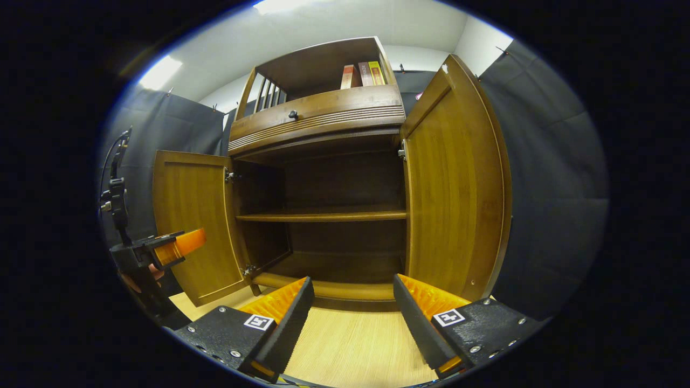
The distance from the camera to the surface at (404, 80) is 0.859 meters.
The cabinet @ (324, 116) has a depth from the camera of 0.413 meters.
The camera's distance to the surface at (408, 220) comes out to 0.375 meters.
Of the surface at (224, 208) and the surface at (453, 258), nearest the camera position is the surface at (453, 258).
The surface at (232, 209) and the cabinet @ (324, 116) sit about 0.467 meters from each other.
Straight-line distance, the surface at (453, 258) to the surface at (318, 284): 0.520 meters.
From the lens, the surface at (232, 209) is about 0.517 meters away.
